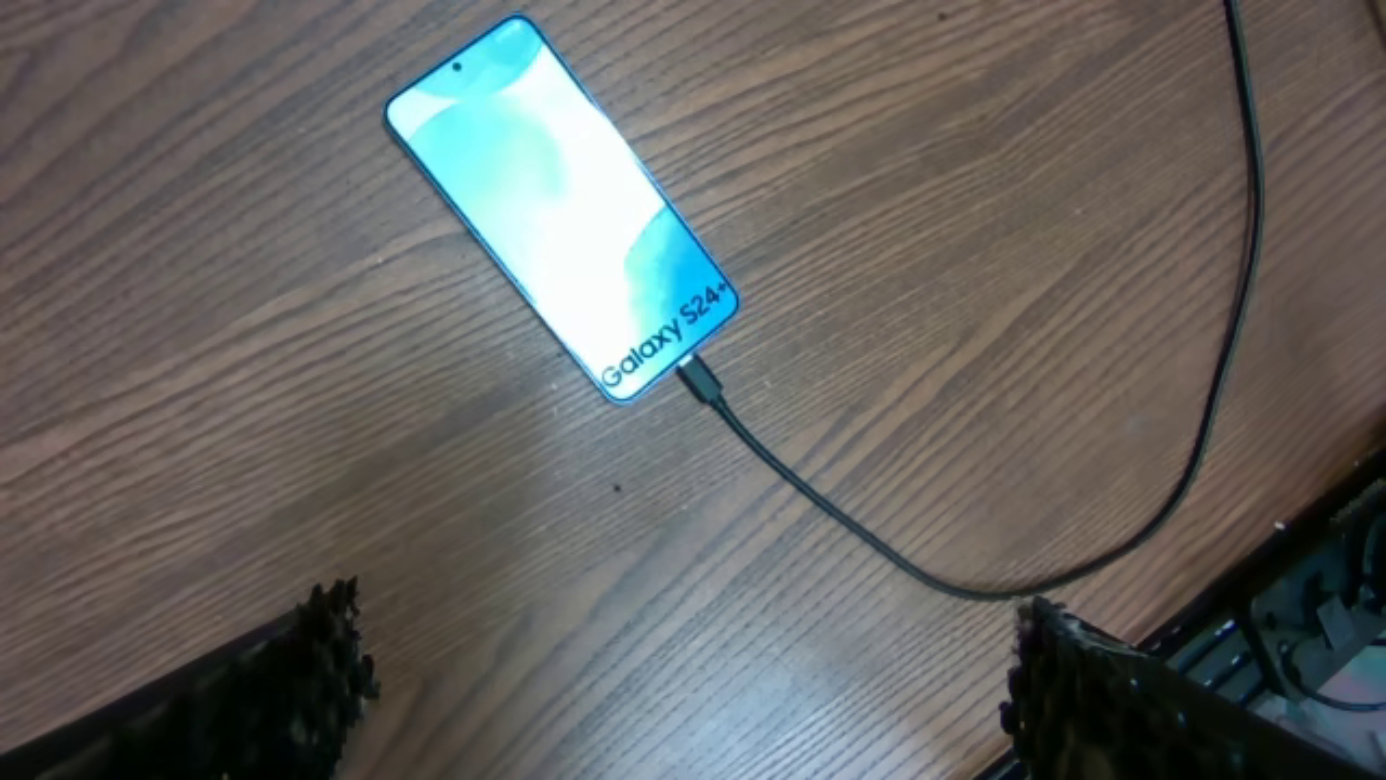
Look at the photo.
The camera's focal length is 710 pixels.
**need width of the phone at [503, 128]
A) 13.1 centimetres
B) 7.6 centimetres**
B

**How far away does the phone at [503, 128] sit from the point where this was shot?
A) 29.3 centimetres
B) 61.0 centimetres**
A

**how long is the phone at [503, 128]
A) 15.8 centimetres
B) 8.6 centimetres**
A

